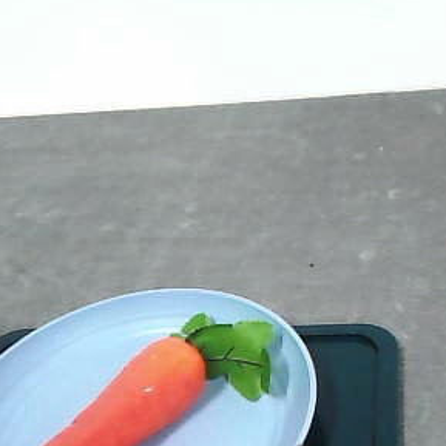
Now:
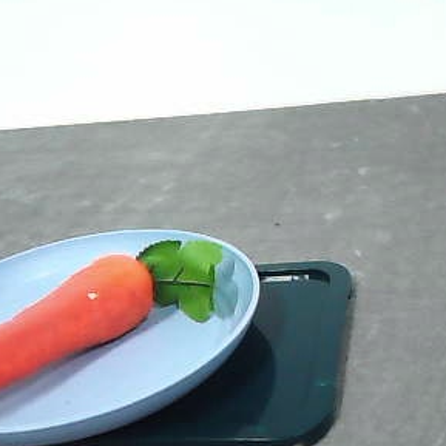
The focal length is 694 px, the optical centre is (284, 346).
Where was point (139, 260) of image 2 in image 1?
[190, 342]
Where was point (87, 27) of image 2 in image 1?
[89, 15]
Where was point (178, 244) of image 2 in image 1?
[228, 326]
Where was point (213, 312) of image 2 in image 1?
[265, 391]
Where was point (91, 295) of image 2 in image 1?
[148, 389]
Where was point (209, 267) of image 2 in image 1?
[261, 349]
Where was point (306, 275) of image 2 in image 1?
[351, 340]
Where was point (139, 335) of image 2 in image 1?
[193, 417]
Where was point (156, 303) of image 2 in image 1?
[207, 380]
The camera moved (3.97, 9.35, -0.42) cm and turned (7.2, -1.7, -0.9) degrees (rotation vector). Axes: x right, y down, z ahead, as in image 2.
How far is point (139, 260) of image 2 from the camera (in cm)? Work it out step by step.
In image 1: (190, 342)
Lens distortion: small
With the camera's turn undone = (190, 342) rotated by (-7.2, 1.7, 0.9) degrees = (210, 428)
Parallax in y = 428 - 260 = 168 px
Pixels from centre = 428 - 346 = 82 px
Depth = (focal length * move down - pixels from centre * move ahead) / parallax = (694 * 9.35 - 82 * (-0.42)) / 168 = (6488.9 - (-34.44)) / 168 = 6523.34 / 168 = 38.8 cm
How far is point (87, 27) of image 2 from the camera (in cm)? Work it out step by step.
In image 1: (89, 15)
Lens distortion: small
With the camera's turn undone = (89, 15) rotated by (-7.2, 1.7, 0.9) degrees = (124, 116)
Parallax in y = 116 - 27 = 89 px
Pixels from centre = 116 - 346 = -230 px
Depth = (focal length * move down - pixels from centre * move ahead) / parallax = (694 * 9.35 - (-230) * (-0.42)) / 89 = (6488.9 - 96.6) / 89 = 6392.3 / 89 = 71.8 cm
